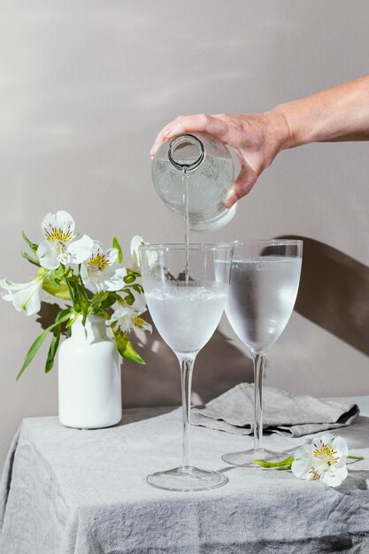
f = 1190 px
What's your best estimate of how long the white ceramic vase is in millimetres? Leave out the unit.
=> 115
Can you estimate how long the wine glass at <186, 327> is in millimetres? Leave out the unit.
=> 215
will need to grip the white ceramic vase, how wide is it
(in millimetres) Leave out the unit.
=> 62
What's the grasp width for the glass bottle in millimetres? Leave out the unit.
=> 80
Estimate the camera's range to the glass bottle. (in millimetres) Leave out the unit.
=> 1172
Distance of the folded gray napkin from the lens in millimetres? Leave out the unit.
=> 1266
